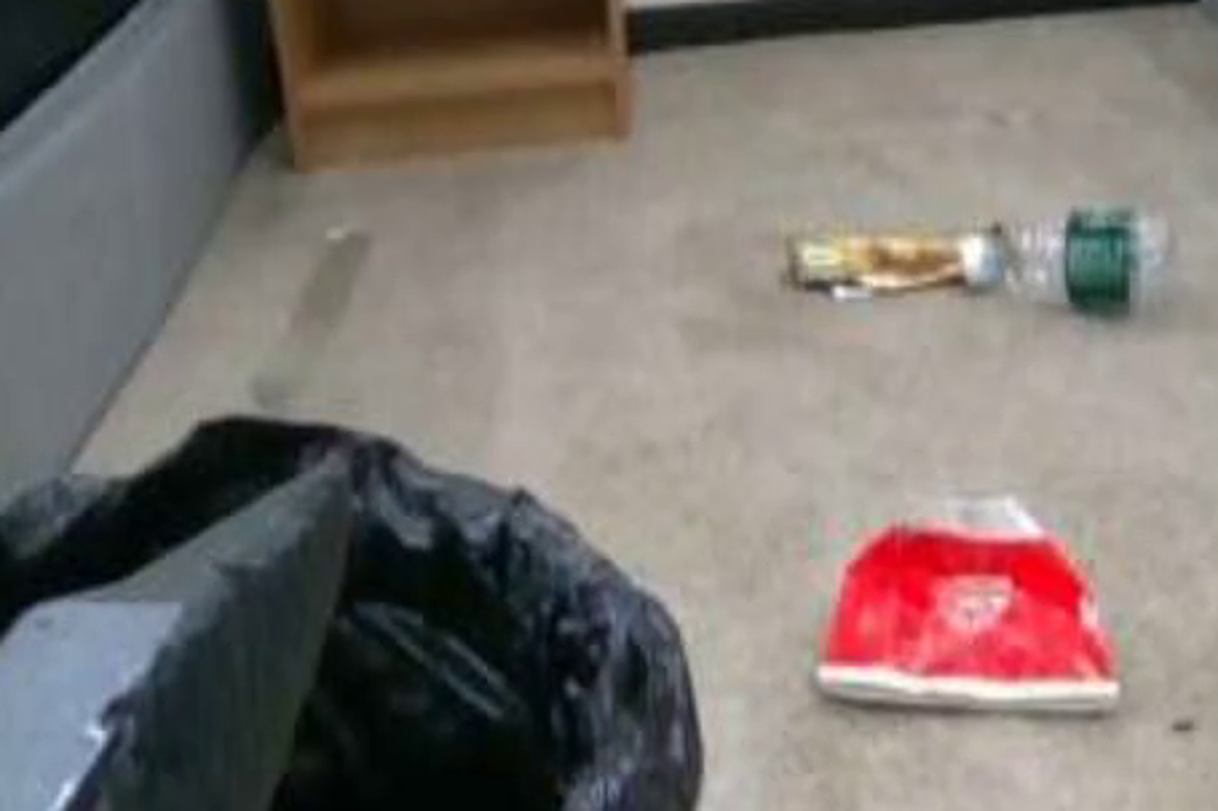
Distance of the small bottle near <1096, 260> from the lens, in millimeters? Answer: 1102
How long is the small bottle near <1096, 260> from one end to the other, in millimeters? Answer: 143
